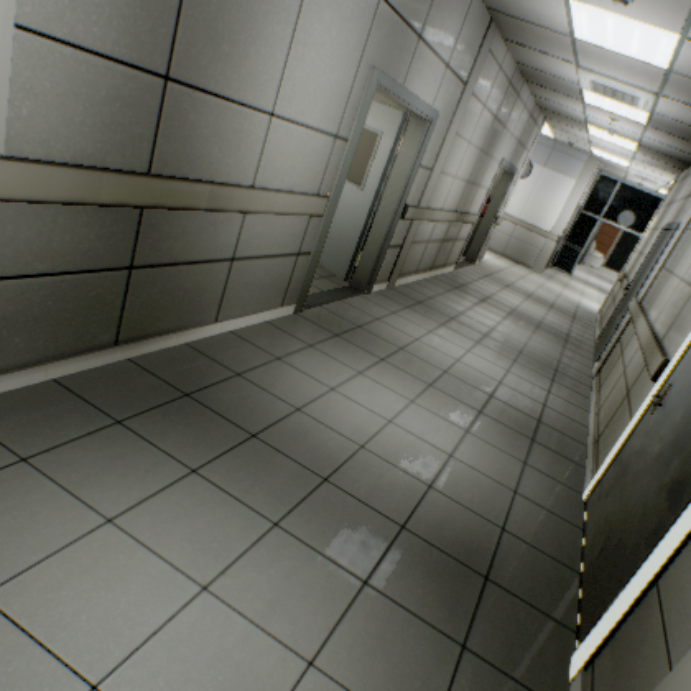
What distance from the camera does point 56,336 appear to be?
2.88m

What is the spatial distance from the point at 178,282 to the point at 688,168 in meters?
9.99

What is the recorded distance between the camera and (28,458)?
2.38 m

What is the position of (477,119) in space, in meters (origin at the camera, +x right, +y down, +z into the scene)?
(1.84, -3.07, 7.31)

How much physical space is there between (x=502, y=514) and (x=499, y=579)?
0.62m

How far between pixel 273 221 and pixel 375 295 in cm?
277

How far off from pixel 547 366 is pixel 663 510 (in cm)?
457

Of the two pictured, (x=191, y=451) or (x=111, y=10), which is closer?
(x=111, y=10)

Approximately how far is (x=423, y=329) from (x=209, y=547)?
4.28 m

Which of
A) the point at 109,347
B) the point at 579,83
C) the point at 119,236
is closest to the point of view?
the point at 119,236

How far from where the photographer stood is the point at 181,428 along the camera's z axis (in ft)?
9.59

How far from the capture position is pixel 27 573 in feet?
6.19

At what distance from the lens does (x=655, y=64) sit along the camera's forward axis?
509cm

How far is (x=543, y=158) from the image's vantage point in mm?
14359

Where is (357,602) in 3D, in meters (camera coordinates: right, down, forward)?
(0.06, 1.12, 2.21)

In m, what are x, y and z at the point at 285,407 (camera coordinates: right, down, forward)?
(-0.38, 0.42, 3.49)

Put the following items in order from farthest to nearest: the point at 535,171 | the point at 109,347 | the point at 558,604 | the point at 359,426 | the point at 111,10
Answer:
the point at 535,171, the point at 359,426, the point at 109,347, the point at 558,604, the point at 111,10

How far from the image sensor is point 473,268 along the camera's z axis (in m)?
11.4

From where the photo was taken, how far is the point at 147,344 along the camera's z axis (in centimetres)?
349

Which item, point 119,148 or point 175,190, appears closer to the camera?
point 119,148

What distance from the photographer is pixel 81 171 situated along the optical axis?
2.51 meters

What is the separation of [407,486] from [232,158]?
2294 millimetres

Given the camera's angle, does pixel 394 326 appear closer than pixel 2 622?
No
